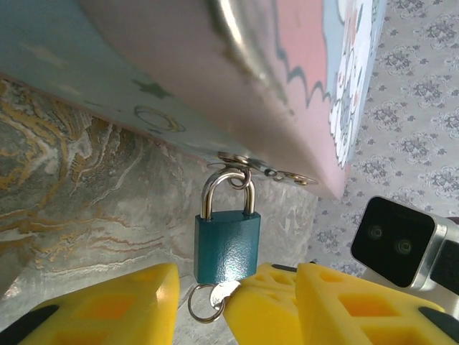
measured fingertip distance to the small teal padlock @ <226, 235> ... 0.015 m
